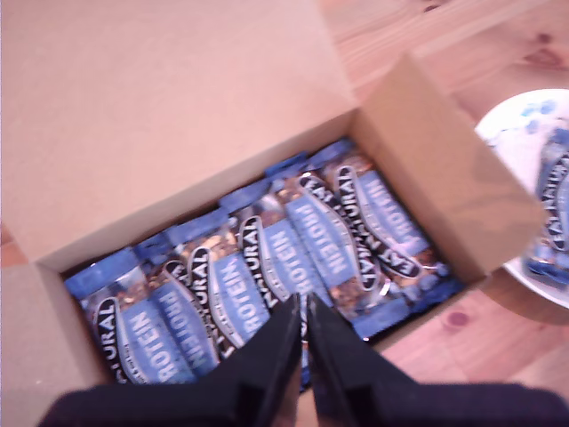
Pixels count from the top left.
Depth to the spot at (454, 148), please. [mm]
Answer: 242 mm.
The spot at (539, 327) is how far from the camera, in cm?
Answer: 32.3 cm.
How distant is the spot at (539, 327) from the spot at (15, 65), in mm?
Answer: 402 mm.
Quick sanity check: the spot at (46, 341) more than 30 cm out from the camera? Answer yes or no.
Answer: No.
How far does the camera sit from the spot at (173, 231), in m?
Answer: 0.283 m.
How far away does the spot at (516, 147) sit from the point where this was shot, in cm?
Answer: 36.4 cm.
